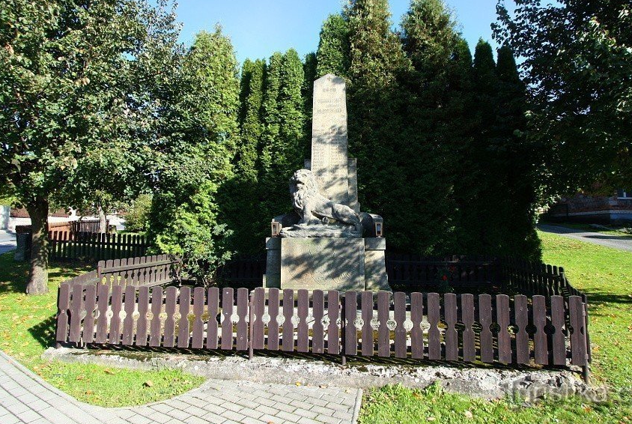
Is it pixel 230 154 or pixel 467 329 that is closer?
pixel 467 329

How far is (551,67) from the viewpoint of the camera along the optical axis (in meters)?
7.38

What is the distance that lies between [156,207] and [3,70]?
4.38 metres

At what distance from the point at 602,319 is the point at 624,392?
2.99 metres

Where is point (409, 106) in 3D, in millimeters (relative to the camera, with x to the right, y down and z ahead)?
(2631, -2957, 10214)

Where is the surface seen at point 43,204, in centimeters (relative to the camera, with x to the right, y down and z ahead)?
(-618, -18, 884)

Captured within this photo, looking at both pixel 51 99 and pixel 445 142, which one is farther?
pixel 445 142

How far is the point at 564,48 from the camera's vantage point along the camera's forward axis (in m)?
6.83

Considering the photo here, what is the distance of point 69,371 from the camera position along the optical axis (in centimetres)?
452

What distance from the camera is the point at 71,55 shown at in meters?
7.24

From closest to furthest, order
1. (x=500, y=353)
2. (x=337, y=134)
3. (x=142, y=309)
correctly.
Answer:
(x=500, y=353) → (x=142, y=309) → (x=337, y=134)

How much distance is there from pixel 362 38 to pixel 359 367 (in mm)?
9579

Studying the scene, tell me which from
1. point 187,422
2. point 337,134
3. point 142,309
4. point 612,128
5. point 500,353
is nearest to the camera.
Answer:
point 187,422

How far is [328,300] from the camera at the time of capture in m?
4.40

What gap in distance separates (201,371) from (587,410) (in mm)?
4021

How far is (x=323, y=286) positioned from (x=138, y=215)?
831 inches

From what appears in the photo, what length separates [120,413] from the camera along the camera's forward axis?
11.6 ft

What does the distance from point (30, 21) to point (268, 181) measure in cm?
598

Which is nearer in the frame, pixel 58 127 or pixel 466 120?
pixel 58 127

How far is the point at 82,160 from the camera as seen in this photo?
6.83 metres

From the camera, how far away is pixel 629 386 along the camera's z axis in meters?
3.80

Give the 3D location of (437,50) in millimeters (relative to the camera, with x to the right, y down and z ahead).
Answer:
(3404, -4504, 10167)

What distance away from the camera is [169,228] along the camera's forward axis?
9854 mm
